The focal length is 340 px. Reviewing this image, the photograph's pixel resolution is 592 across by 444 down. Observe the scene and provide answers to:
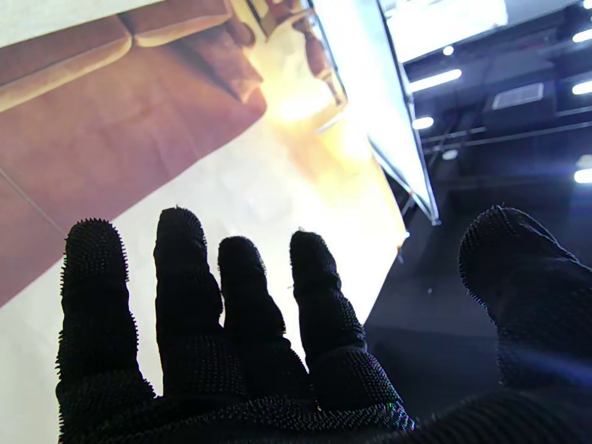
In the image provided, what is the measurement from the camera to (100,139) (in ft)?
2.313

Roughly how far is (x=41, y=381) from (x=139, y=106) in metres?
0.600

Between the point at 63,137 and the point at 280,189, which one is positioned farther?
the point at 280,189

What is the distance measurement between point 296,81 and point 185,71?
1.263ft

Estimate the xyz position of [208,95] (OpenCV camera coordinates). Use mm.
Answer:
(-225, -324, 858)

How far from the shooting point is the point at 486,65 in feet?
10.976

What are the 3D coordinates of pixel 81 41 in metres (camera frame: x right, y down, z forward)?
(-0.424, -0.357, 0.656)

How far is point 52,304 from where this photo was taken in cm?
66.2

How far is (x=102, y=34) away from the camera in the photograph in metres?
0.679

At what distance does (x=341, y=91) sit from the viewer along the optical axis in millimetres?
1227

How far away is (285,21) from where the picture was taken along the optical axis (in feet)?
3.400

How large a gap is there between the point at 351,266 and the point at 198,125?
72.9 centimetres

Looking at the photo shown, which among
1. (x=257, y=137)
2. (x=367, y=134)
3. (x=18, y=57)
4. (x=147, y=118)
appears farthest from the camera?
(x=367, y=134)

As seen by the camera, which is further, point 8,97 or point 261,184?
point 261,184

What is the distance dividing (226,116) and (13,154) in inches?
18.52

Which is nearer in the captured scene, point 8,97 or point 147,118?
point 8,97

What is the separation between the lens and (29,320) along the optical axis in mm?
635

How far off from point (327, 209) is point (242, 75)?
507mm

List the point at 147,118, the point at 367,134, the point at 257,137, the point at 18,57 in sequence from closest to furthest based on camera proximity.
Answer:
the point at 18,57 < the point at 147,118 < the point at 257,137 < the point at 367,134

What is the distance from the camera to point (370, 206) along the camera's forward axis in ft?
4.368

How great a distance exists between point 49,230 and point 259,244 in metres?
0.513

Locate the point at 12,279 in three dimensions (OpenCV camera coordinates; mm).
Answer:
(-534, 108, 618)

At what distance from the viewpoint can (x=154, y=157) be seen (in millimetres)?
783
